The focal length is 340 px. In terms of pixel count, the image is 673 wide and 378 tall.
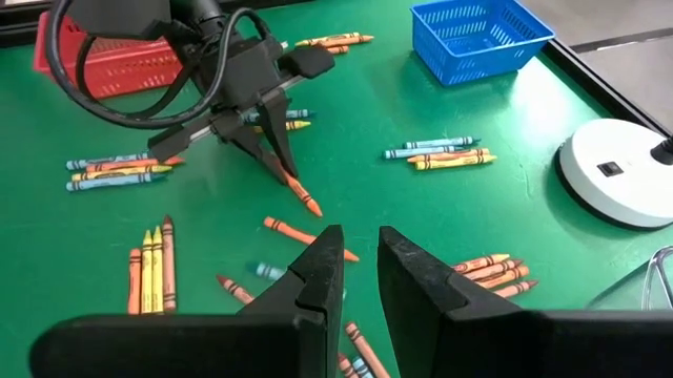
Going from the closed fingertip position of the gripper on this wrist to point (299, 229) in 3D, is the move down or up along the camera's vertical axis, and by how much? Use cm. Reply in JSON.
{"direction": "down", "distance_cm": 2.2}

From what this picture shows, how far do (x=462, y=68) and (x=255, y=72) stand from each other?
0.887 ft

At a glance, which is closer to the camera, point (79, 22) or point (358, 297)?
point (79, 22)

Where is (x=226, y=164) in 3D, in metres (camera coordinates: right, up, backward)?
(-0.112, 0.023, -0.359)

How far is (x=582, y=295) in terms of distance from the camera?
295 millimetres

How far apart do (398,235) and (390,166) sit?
0.27 m

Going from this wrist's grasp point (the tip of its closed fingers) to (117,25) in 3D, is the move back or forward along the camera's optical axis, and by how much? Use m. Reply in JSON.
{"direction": "forward", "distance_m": 0.100}

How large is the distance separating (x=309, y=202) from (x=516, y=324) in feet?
0.97

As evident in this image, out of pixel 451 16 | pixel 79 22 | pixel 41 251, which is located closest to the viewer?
pixel 79 22

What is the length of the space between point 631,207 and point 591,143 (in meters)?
0.08

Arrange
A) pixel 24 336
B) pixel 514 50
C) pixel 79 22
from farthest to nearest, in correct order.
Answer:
pixel 514 50 → pixel 24 336 → pixel 79 22

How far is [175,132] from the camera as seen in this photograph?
0.28 m

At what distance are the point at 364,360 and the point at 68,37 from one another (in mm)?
495

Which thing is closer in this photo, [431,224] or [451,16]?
[431,224]

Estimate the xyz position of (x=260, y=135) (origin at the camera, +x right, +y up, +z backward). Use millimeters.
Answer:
(-81, 56, -382)

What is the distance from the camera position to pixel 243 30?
495 mm

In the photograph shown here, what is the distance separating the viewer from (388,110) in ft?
1.35

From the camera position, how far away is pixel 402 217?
0.33 metres

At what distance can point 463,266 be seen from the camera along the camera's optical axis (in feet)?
0.99

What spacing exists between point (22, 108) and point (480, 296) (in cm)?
51.8

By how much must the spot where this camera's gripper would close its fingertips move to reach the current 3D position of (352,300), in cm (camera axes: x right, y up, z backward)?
(0.6, -7.8, -17.7)

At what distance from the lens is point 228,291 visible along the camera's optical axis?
0.28 m

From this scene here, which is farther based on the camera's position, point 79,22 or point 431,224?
point 431,224

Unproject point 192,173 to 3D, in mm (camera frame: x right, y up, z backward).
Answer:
(-144, 12, -350)

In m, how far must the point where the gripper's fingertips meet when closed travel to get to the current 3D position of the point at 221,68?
0.19

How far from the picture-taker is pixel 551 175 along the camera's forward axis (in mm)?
367

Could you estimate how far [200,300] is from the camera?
280 mm
